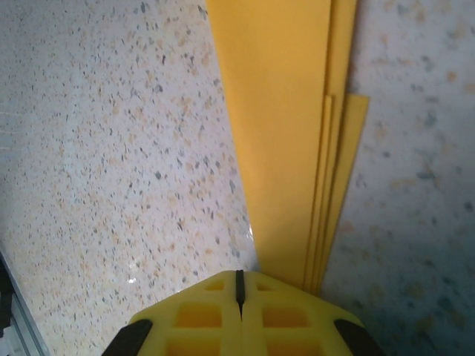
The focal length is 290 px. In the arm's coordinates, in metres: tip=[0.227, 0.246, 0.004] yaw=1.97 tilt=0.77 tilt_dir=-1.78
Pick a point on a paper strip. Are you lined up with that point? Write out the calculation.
Paper strip: at (282, 133)
Spot straight below the gripper: (250, 284)
Error right in the picture ≈ 0.017 m
Error up in the picture ≈ 0.048 m
Picture right, in the arm's axes = (cos(yaw), sin(yaw)) = (cos(1.97), sin(1.97)) = (-0.389, 0.921)
Picture up, in the arm's axes = (-sin(yaw), cos(yaw)) = (-0.921, -0.389)
Move = error right × picture right + error up × picture up = 0.017 × (-0.389, 0.921) + 0.048 × (-0.921, -0.389) = (-0.051, -0.003) m
New position = tip + move = (0.227, 0.246) + (-0.051, -0.003) = (0.176, 0.243) m
Length of the move = √((-0.051)² + (-0.003)²) = 0.051 m
Lined up (within 0.02 m)? 0.051 ≥ 0.02, so no
